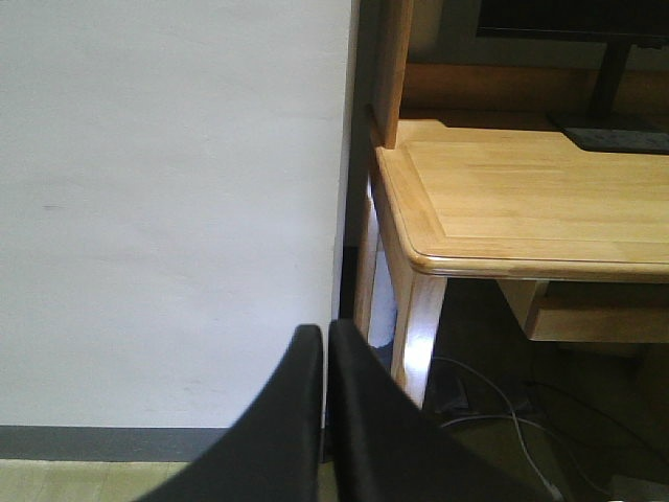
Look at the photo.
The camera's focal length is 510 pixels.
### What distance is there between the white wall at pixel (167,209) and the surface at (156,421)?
~18.7 inches.

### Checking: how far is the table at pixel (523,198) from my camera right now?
~25.5 inches.

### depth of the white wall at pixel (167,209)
~29.8 inches.

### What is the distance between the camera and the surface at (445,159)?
~26.1 inches.

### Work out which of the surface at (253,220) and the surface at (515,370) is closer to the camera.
The surface at (253,220).

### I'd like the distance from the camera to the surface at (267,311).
~34.2 inches.

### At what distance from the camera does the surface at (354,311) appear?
~40.3 inches.

